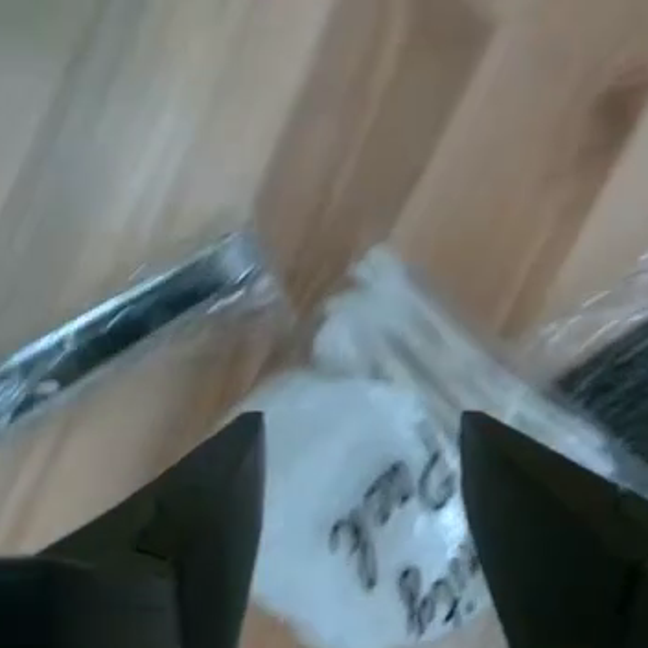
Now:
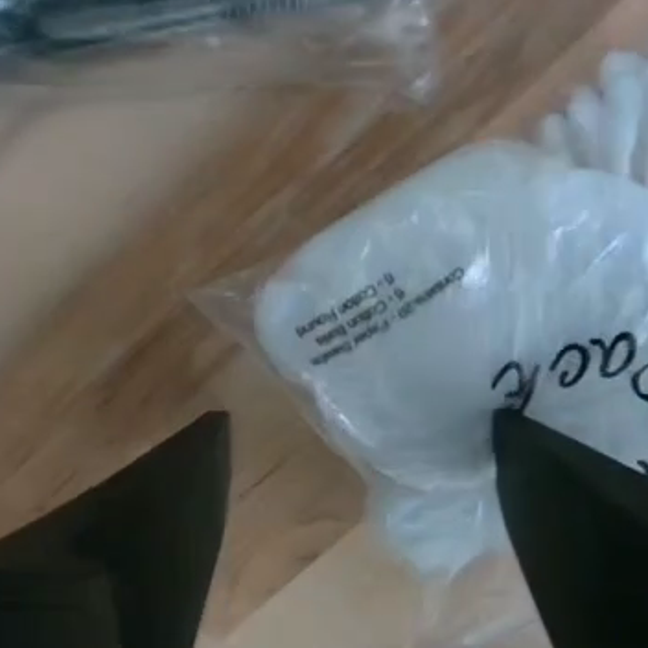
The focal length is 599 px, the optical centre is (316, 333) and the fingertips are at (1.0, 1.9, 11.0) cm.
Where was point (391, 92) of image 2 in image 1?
[273, 336]
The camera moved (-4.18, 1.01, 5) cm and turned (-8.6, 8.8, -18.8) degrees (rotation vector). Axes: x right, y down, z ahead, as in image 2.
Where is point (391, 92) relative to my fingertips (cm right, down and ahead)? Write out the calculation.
In image 1: (273, 336)
Lens distortion: small
Corrected for the turn = (273, 336) rotated by (8.6, -8.8, 18.8) degrees = (196, 216)
Parallax in x = 196 − 391 = -195 px
Pixels from centre = 196 − 316 = -120 px
Depth = (focal length × move right − pixels from centre × move ahead) / parallax = (599 × (-4.18) − (-120) × 5) / (-195) = (-2503.82 − (-600)) / (-195) = -1903.82 / (-195) = 9.8 cm
Right of the camera = (x − centre x) × depth / focal length = (391 − 316) × 9.8 / 599 = 1.2 cm
Down from the camera = (y − centre y) × depth / focal length = (92 − 333) × 9.8 / 599 = -3.9 cm
From the fingertips = (right, down, depth) − fingertips = (1.2, -3.9, 9.8) − (1.0, 1.9, 11.0) = (0.2, -5.8, -1.2) cm
Between the fingers? no
